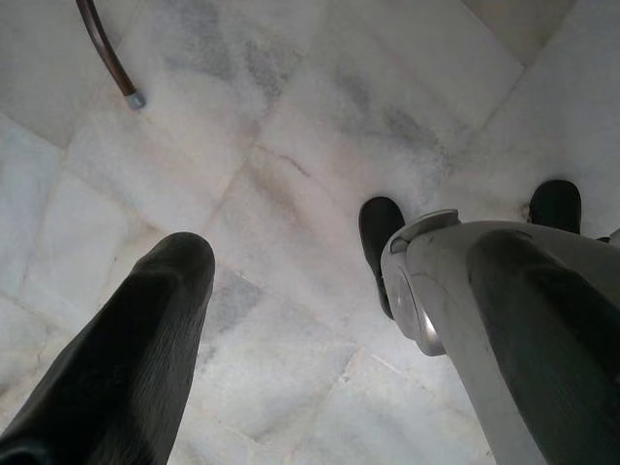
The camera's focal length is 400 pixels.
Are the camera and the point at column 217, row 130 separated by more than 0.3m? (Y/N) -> Y
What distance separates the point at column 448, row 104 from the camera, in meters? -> I'd say 0.567m.
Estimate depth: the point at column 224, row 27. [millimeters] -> Approximately 574mm.
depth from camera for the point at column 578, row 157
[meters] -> Roughly 0.563m.
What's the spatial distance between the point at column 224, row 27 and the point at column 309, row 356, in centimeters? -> Around 51.0cm.
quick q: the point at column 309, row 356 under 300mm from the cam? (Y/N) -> N
